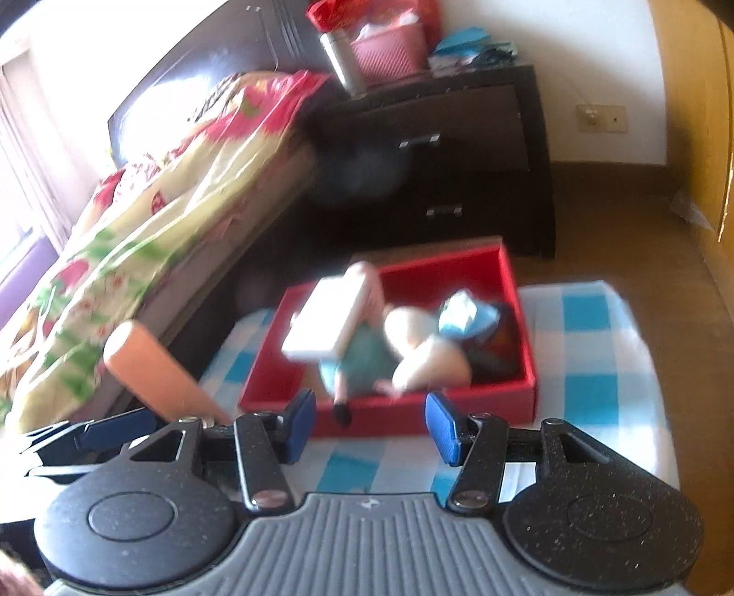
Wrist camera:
Q1. In terms of distance to the camera, which is greater: the spot at pixel (268, 208) or the orange cylinder at pixel (156, 371)?
A1. spot at pixel (268, 208)

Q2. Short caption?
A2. Gripper facing an open box in a bedroom

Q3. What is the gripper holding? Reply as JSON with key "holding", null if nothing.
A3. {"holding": null}

Q4. How much distance separates the camera from the cream plush at pixel (422, 353) (meters)? Leave out the unit.
A4. 0.262

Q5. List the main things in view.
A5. gripper, red box of items, checked cloth, bed, dark drawers, orange cylinder

Q6. What's the range from the camera to the white block at pixel (321, 326) (meters)? Leave out the unit.
A6. 0.308

Q7. Say which is more distant from the camera: the point at pixel (468, 317) or the spot at pixel (433, 297).
A7. spot at pixel (433, 297)

